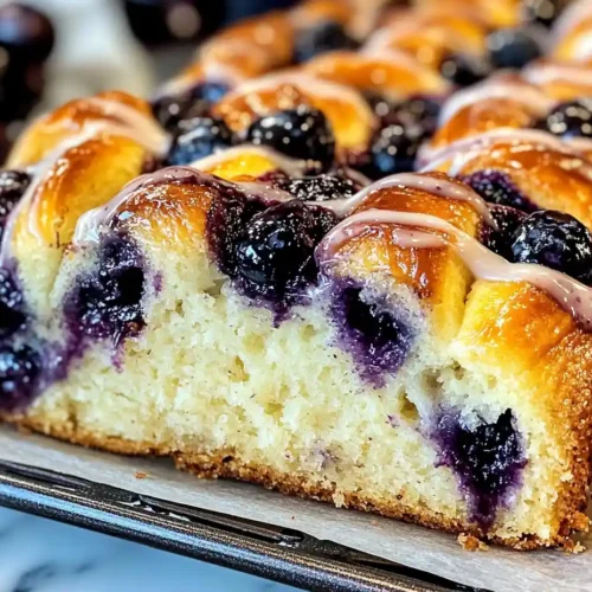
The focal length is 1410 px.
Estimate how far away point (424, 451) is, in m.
0.230
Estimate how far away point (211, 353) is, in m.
0.241
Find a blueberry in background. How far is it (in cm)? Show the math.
Location: (296, 134)
Opposite edges: (250, 126), (334, 142)
Span in the image = √((334 - 250)² + (142 - 126)²) = 86 px
True span ≈ 1.6 cm
Distance from the camera = focal length · true span / span in the image = 1410 · 1.6 / 86 = 26.2 cm
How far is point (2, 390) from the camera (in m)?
0.259
